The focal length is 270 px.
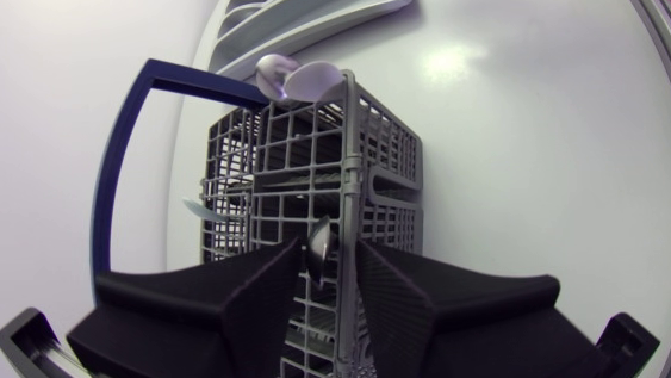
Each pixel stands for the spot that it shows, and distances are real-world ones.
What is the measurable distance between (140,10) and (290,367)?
0.863 m

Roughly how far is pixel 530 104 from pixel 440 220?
125mm

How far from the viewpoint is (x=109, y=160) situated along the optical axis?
0.088 m

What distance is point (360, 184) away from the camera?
11.6 centimetres

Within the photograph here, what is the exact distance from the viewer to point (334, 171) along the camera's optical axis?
0.134m

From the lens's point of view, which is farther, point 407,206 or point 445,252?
point 445,252

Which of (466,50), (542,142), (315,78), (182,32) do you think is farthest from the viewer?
(182,32)

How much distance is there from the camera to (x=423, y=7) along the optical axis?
235 mm

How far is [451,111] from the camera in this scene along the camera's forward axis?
0.701 feet

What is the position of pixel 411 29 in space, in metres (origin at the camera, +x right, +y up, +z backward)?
(0.083, 0.168, -0.242)

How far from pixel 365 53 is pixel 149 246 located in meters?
0.623

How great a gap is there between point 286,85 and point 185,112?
23.48 inches

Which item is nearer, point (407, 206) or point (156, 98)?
point (407, 206)

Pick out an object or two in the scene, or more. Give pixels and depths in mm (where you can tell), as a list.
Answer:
- cutlery basket (389,159): 167 mm
- cutlery handle (320,233)

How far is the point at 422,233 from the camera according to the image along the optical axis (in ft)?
0.703

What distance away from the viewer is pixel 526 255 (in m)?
0.164

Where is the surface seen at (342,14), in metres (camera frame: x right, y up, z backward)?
(0.009, 0.187, -0.248)

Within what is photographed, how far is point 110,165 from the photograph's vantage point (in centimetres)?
8.8
